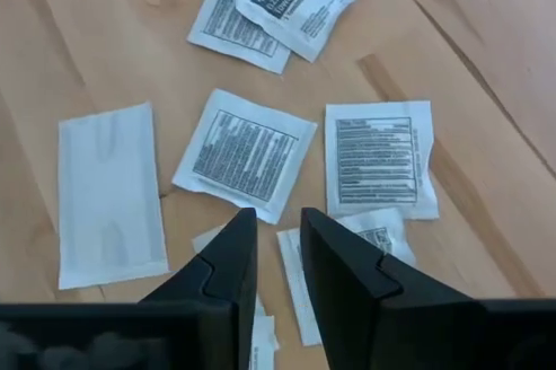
- With col = 1 - int(2 * x / width), which index would the long pale packet at (109, 194) get, column 0 or column 1?
= column 1
- A box must be placed so both the long pale packet at (109, 194) and the printed square packet at (252, 156) are to its right in the image. Which one should it sit just beside, the printed square packet at (252, 156) or the long pale packet at (109, 194)?
= the long pale packet
